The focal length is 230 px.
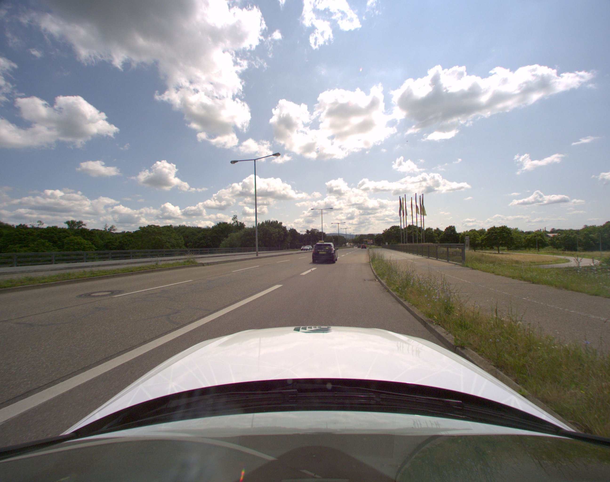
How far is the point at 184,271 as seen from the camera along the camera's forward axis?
11778 millimetres

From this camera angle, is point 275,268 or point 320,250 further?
point 320,250

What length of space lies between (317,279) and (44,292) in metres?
8.81

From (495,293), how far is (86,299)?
10.8 metres

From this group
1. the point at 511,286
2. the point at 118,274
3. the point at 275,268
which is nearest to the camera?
the point at 511,286

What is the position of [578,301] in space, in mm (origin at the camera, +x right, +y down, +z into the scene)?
(5753, 1301, 4879)

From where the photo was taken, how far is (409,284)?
6.26 m

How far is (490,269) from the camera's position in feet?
30.2

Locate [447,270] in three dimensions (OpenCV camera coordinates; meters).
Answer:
(6.24, 1.35, 10.33)

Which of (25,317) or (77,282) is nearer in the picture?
(25,317)

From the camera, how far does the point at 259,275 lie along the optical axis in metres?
11.0

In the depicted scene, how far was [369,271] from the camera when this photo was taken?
1227 cm

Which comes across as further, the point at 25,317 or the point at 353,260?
the point at 353,260

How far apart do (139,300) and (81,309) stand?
1059 mm

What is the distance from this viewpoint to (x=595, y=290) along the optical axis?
540 centimetres

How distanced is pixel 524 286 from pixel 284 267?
10878 mm

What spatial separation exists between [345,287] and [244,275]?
508 centimetres

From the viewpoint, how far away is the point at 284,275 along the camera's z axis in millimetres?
10825

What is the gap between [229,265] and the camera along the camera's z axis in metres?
15.5

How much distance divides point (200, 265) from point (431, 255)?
16517 millimetres

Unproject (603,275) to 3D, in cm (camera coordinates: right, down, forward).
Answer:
(894, 107, 694)

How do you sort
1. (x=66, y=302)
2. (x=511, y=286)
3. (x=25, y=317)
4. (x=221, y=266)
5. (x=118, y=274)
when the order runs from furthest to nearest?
(x=221, y=266) > (x=118, y=274) > (x=511, y=286) > (x=66, y=302) > (x=25, y=317)

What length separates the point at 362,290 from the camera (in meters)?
7.62
